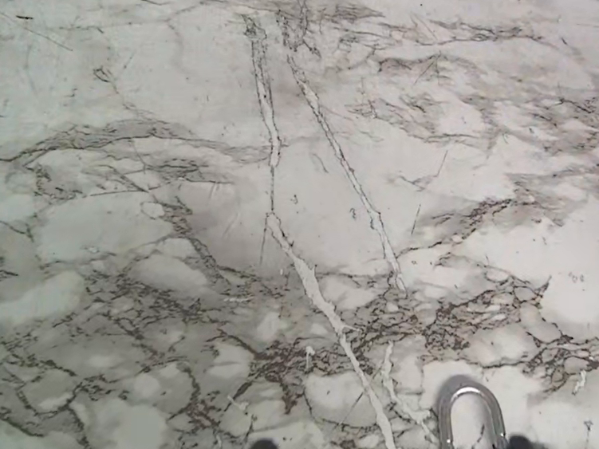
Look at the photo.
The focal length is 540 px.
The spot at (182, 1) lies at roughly 14.8 inches from the camera.
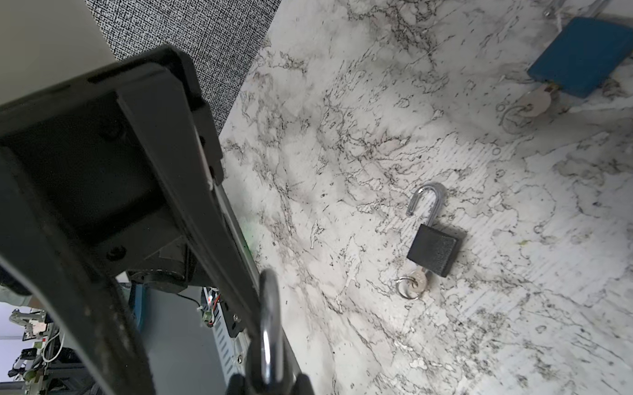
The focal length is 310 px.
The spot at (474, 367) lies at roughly 8.3 inches from the camera.
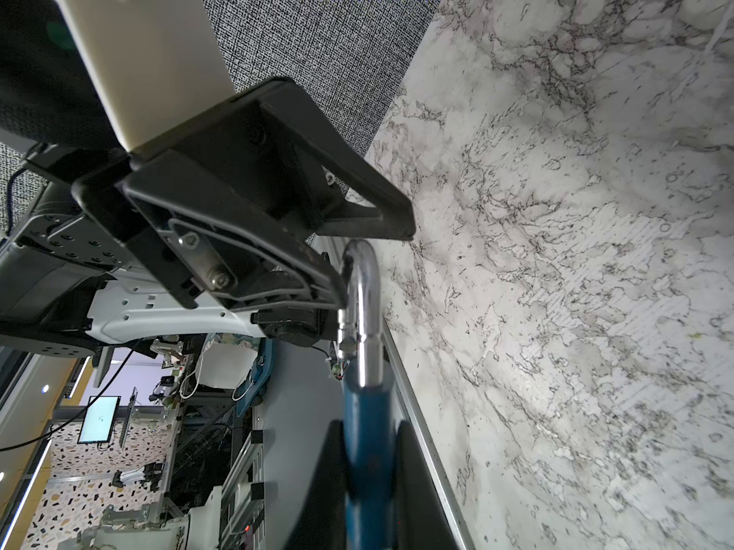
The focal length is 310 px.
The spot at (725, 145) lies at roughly 6.6 inches from the camera.
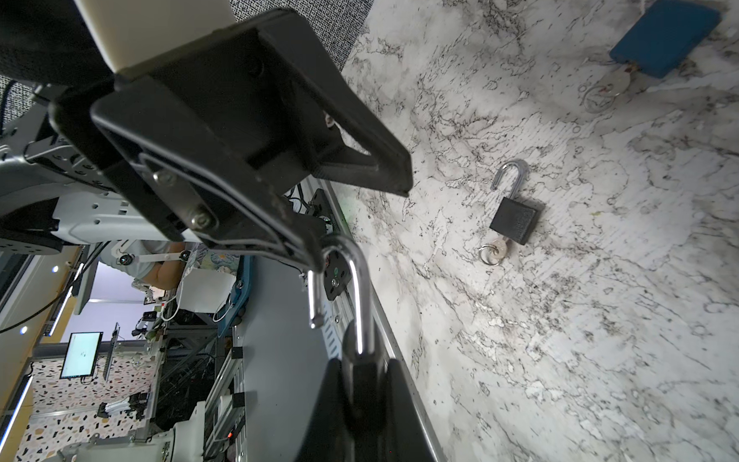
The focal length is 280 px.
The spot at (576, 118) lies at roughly 8.3 inches from the camera.
